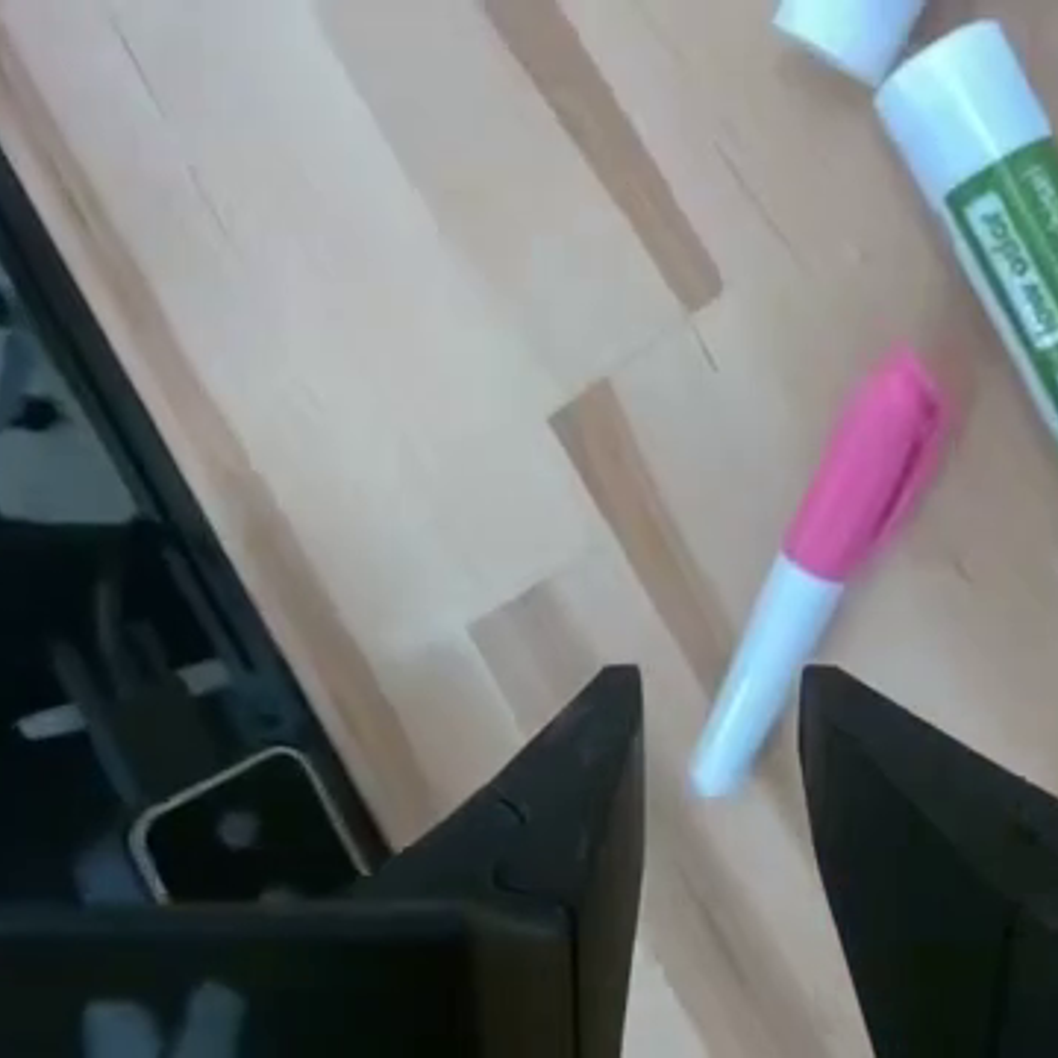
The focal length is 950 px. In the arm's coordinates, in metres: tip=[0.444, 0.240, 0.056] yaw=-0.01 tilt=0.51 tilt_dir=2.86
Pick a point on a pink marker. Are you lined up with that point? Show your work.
Pink marker: at (883, 451)
Where the gripper would land: (849, 584)
Error right in the image ≈ 0.005 m
Error up in the image ≈ 0.022 m
Image right, in the arm's axes = (cos(yaw), sin(yaw)) = (cos(-0.01), sin(-0.01)) = (1.000, -0.010)
Image up, in the arm's axes = (-sin(yaw), cos(yaw)) = (0.010, 1.000)
Move = error right · image right + error up · image up = 0.005 · (1.000, -0.010) + 0.022 · (0.010, 1.000) = (0.005, 0.022) m
Goal = tip + move = (0.444, 0.240) + (0.005, 0.022) = (0.449, 0.262) m
Length of the move = √(0.005² + 0.022²) = 0.023 m
Lined up (within 0.02 m)? 0.023 ≥ 0.02, so no
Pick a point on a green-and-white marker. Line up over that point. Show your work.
Green-and-white marker: at (962, 113)
Where the gripper would land: (849, 584)
Error right in the image ≈ 0.014 m
Error up in the image ≈ 0.068 m
Image right, in the arm's axes = (cos(yaw), sin(yaw)) = (cos(-0.01), sin(-0.01)) = (1.000, -0.010)
Image up, in the arm's axes = (-sin(yaw), cos(yaw)) = (0.010, 1.000)
Move = error right · image right + error up · image up = 0.014 · (1.000, -0.010) + 0.068 · (0.010, 1.000) = (0.015, 0.068) m
Goal = tip + move = (0.444, 0.240) + (0.015, 0.068) = (0.459, 0.308) m
Length of the move = √(0.015² + 0.068²) = 0.070 m
Lined up already (within 0.02 m)? 0.070 ≥ 0.02, so no
